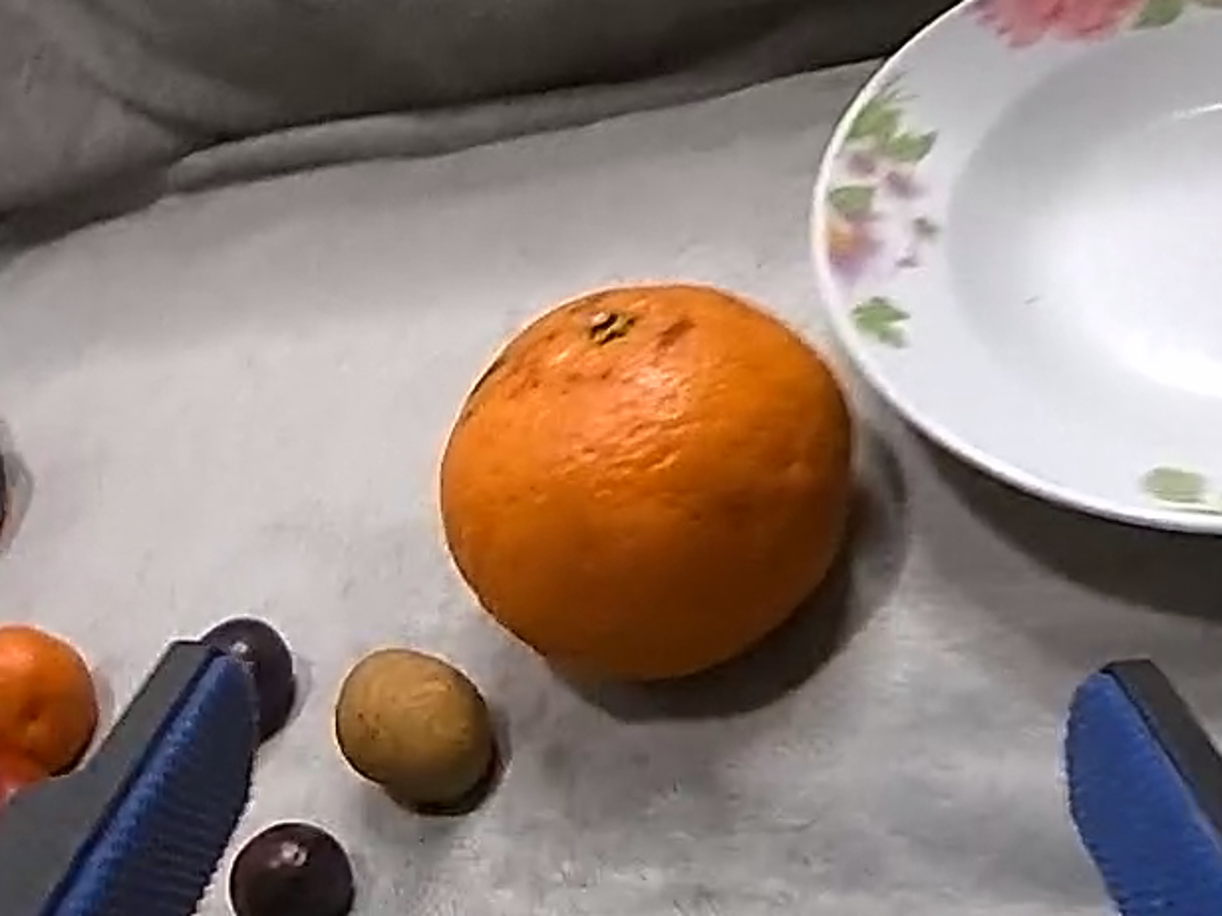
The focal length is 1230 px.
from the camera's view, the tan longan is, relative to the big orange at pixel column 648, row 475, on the left.
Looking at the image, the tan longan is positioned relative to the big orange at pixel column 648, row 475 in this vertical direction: down.
